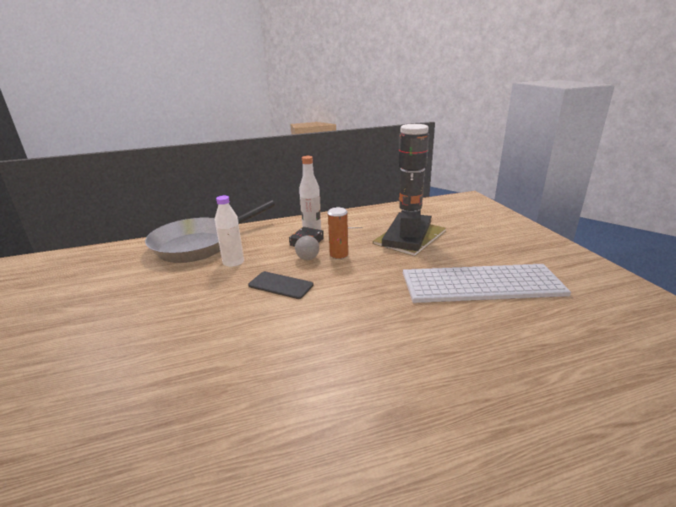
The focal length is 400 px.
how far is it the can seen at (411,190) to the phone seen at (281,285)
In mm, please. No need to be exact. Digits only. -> 444
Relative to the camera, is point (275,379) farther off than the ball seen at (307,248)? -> No.
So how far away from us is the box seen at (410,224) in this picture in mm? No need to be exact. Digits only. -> 1119
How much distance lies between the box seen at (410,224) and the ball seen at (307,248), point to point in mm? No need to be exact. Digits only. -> 294
